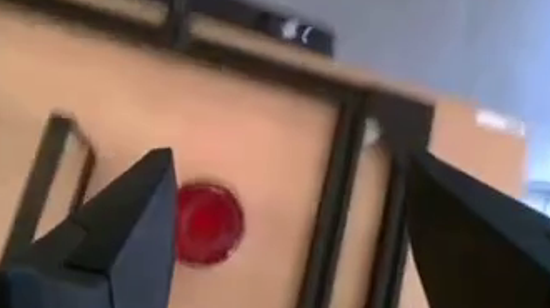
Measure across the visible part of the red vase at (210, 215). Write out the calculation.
True span ≈ 6.1 cm
Endpoints: (210, 182), (210, 265)
Span in pixels = 265 − 182 = 83 px
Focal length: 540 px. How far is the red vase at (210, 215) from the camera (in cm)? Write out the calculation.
Depth = focal length × true span ÷ span in pixels = 540 × 6.1 ÷ 83 = 39.7 cm
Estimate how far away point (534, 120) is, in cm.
144.3
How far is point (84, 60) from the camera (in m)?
0.43
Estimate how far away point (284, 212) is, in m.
0.44
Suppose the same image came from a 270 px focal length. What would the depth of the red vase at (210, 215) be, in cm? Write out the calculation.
Depth = focal length × true span ÷ span in pixels = 270 × 6.1 ÷ 83 = 19.8 cm
